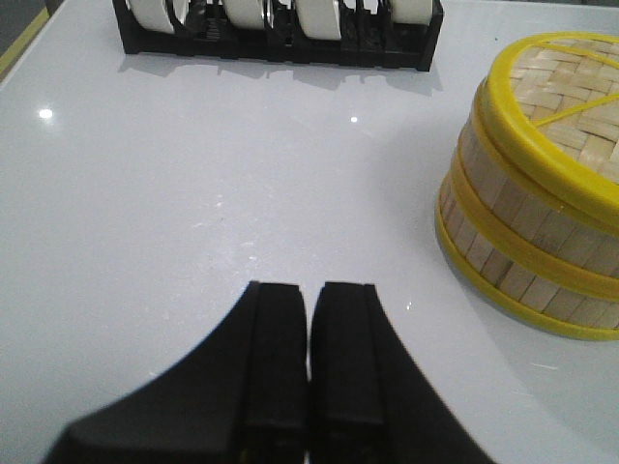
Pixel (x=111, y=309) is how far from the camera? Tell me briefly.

Roughly 0.368 m from the viewpoint.

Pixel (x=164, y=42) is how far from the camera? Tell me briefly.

Roughly 0.614 m from the viewpoint.

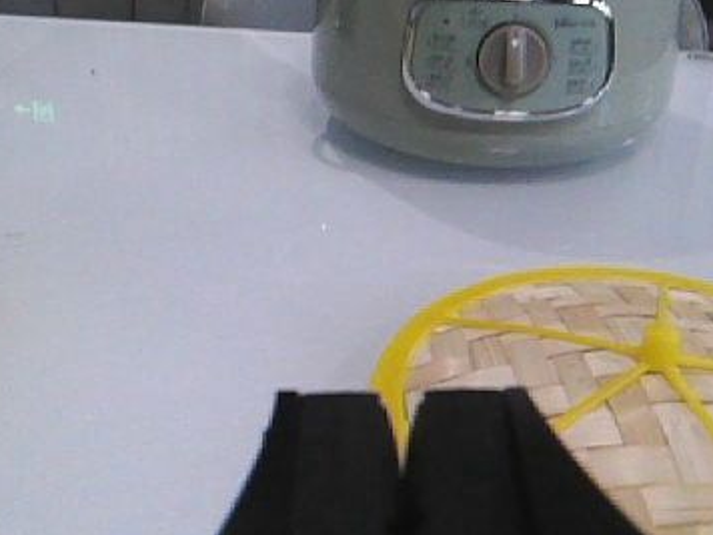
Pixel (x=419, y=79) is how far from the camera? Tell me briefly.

Roughly 0.558 m from the viewpoint.

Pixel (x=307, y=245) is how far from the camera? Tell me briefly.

Roughly 0.530 m from the viewpoint.

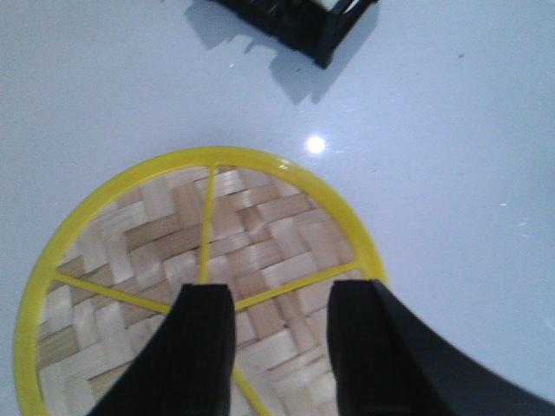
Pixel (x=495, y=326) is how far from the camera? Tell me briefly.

Roughly 0.381 m from the viewpoint.

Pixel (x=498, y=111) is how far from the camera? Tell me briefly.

Roughly 0.449 m from the viewpoint.

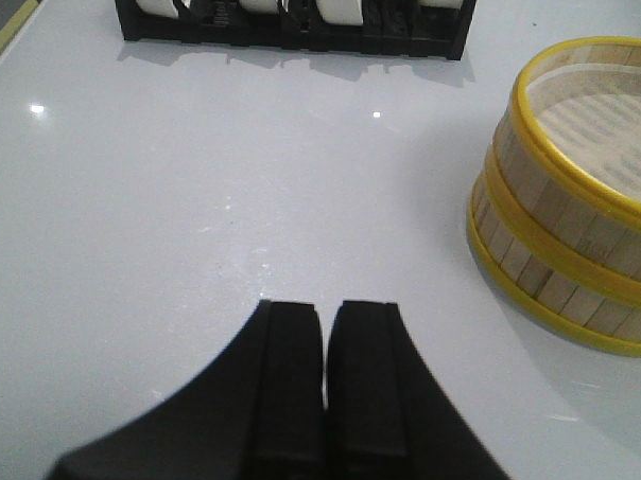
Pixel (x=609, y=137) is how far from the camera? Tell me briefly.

Roughly 0.374 m from the viewpoint.

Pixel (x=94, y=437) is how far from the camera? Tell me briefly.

Roughly 0.323 m from the viewpoint.

